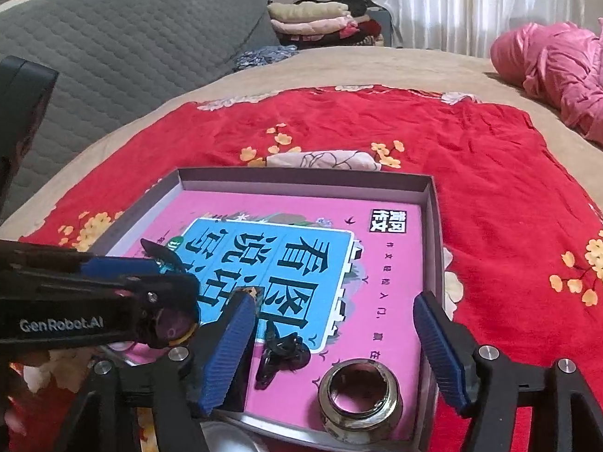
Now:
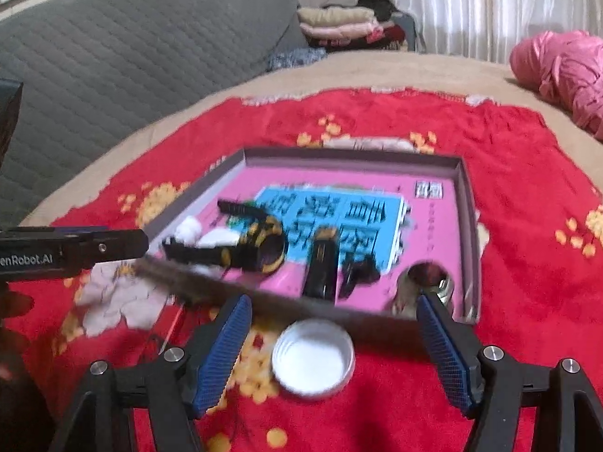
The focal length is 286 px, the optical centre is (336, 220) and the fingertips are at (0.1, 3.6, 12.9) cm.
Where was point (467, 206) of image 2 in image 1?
[434, 245]
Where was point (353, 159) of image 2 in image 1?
[298, 182]
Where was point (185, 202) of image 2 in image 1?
[112, 238]
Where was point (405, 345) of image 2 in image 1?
out of view
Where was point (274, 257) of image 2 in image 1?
[184, 328]
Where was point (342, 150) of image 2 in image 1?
[286, 170]
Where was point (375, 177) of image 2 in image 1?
[324, 205]
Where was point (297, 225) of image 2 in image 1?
[219, 276]
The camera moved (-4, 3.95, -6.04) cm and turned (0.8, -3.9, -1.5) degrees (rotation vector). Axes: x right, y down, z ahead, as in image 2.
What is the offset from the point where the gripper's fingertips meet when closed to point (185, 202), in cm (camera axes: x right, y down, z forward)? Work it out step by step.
Same point in image 1: (112, 238)
Lens distortion: too large to triangulate
Depth by eye ≈ 30.1 cm
Right of the camera ≈ -17.8 cm
Down from the camera ≈ -2.2 cm
From the fingertips = (right, down, depth) − fingertips = (-17.8, -2.2, 30.1) − (0.1, 3.6, 12.9) = (-17.9, -5.8, 17.2) cm
Between the fingers? no
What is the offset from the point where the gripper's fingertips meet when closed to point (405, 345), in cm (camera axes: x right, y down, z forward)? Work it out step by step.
Same point in image 1: out of view, so can't triangulate
Depth by eye ≈ 16.5 cm
Right of the camera ≈ 4.4 cm
Down from the camera ≈ 7.9 cm
From the fingertips = (right, down, depth) − fingertips = (4.4, 7.9, 16.5) − (0.1, 3.6, 12.9) = (4.3, 4.3, 3.6) cm
Between the fingers? no
